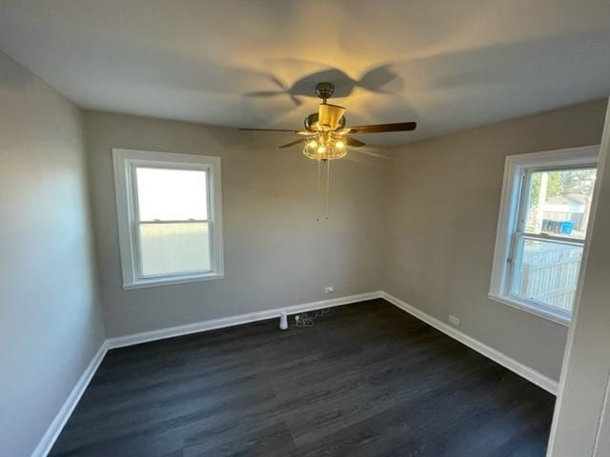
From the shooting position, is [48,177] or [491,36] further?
[48,177]

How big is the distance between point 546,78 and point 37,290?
3.60m

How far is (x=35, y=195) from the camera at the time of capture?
1706 mm

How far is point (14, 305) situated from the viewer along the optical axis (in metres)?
1.49

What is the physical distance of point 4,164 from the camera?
4.75 ft

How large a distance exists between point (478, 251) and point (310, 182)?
216 cm

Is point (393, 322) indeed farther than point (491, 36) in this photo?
Yes

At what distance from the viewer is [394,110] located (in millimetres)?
2363

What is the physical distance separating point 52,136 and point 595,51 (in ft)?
11.3

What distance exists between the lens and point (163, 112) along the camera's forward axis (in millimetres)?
2518

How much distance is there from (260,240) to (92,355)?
6.58 feet

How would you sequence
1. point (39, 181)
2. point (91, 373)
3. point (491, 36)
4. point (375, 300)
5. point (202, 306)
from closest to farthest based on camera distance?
point (491, 36), point (39, 181), point (91, 373), point (202, 306), point (375, 300)

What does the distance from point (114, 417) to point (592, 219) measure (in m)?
2.93

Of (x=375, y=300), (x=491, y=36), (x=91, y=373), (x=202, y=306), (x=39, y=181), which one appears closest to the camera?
(x=491, y=36)

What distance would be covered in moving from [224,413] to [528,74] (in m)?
3.21

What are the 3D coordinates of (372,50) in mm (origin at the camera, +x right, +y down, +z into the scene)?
(373, -986, 1439)

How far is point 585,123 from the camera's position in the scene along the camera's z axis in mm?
2066

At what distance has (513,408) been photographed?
212cm

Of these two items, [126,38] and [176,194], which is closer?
[126,38]

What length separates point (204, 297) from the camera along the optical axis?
10.4ft

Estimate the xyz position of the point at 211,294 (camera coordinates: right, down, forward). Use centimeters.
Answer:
(-116, 82, 320)

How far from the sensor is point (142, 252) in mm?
2898

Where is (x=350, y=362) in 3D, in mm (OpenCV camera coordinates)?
(466, 1378, 2672)
